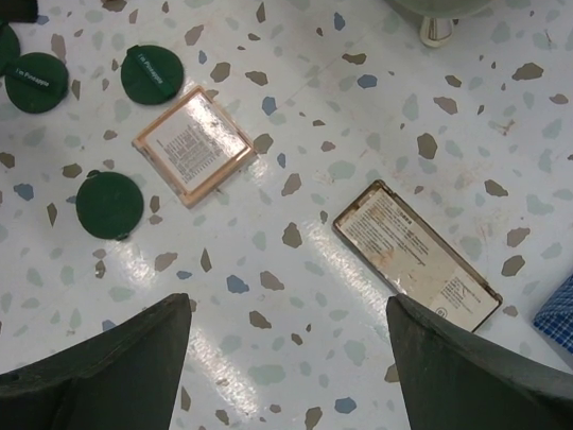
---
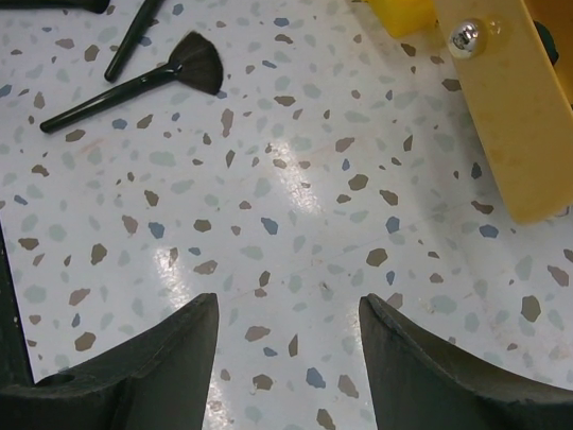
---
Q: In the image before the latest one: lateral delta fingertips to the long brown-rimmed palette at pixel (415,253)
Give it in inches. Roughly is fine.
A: That's 4 inches to the right.
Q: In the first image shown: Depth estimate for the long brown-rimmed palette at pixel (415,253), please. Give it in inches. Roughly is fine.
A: Close to 12 inches.
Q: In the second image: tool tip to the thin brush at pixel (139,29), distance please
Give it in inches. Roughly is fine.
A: It's 16 inches.
